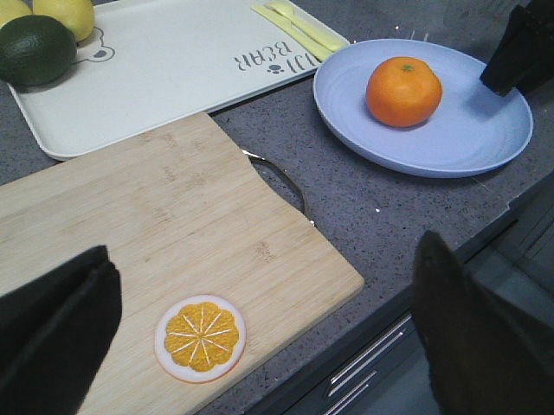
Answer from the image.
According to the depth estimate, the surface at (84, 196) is 351 mm from the camera.
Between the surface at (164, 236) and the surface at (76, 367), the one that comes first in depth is the surface at (76, 367).
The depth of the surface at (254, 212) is 350 mm.
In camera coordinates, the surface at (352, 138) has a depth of 434 mm.
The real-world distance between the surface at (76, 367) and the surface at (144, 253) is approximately 246 mm.
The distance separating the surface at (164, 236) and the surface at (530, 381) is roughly 292 mm.
